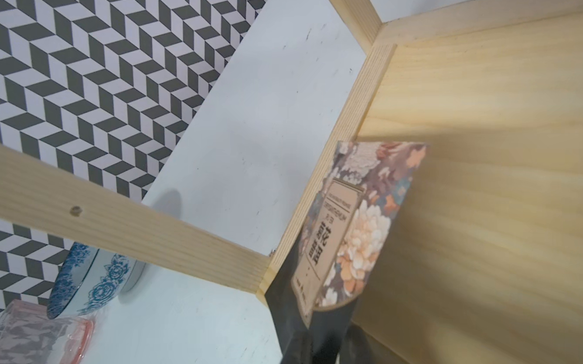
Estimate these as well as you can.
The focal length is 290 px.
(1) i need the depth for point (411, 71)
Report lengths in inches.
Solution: approx. 6.4 inches
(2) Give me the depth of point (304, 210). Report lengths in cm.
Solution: approx. 17.3 centimeters
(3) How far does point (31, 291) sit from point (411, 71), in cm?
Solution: approx. 57.7 centimeters
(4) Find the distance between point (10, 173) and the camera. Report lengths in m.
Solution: approx. 0.098 meters
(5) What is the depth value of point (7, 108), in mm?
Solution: approx. 374 millimeters
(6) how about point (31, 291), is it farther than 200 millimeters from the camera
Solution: yes
